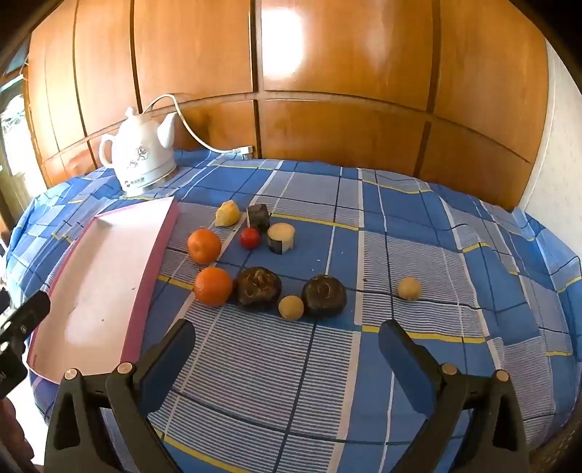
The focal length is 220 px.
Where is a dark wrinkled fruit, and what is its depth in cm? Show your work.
Location: (324, 296)
Endpoints: (303, 301), (345, 290)
Span in the image = √((345 - 303)² + (301 - 290)²) = 43 px
Actual span ≈ 4.2 cm
Distance = focal length × actual span / span in the image = 220 × 4.2 / 43 = 21.5 cm
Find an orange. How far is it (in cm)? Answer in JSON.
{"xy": [213, 283], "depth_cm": 20.2}
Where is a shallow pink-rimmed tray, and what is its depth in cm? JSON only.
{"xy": [100, 294], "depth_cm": 21.4}
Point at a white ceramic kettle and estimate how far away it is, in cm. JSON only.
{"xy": [142, 155], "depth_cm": 36.0}
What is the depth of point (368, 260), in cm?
26.6
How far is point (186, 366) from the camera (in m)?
0.169
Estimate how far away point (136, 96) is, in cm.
42.8
